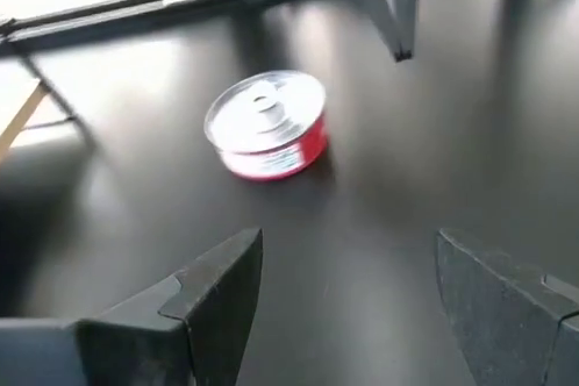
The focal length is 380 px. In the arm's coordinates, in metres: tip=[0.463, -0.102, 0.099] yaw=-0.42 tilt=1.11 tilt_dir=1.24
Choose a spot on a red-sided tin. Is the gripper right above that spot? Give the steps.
Red-sided tin: at (269, 124)
Going straight down, the gripper lands at: (376, 358)
Offset right in the picture ≈ -0.053 m
Offset up in the picture ≈ 0.134 m
Picture right, in the arm's axes = (cos(yaw), sin(yaw)) = (cos(-0.42), sin(-0.42)) = (0.913, -0.408)
Picture up, in the arm's axes = (-sin(yaw), cos(yaw)) = (0.408, 0.913)
Move = offset right · picture right + offset up · picture up = -0.053 · (0.913, -0.408) + 0.134 · (0.408, 0.913) = (0.006, 0.144) m
Goal = tip + move = (0.463, -0.102) + (0.006, 0.144) = (0.469, 0.042) m
Distance to move = √(0.006² + 0.144²) = 0.144 m
Lined up (within 0.02 m)? 0.144 ≥ 0.02, so no
